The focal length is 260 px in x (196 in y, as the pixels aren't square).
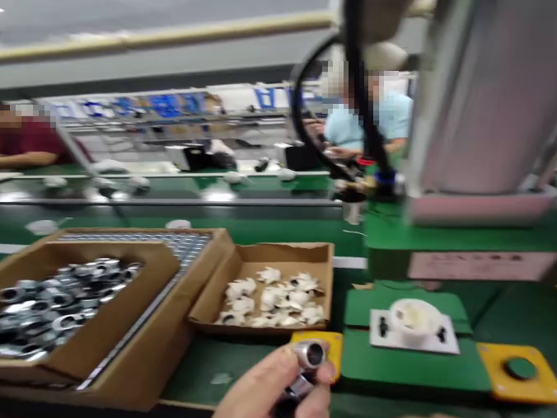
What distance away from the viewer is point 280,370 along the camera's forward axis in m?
0.17

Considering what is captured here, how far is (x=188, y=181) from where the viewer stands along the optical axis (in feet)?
4.54

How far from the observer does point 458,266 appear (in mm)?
128

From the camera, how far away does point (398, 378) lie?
0.863 ft

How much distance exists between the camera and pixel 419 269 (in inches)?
5.36

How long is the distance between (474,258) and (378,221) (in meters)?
0.06

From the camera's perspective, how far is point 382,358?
288 mm

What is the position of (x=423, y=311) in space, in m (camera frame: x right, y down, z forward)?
(0.173, 0.164, 0.279)

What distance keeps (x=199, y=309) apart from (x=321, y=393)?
283 mm

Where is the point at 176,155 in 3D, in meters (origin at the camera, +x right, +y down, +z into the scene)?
(-0.476, -0.334, 1.362)

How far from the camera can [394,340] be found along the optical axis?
0.952ft

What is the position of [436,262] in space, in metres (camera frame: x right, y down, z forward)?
(0.086, 0.039, 0.129)

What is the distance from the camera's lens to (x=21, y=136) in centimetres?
208.3

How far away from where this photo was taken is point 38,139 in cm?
200.5
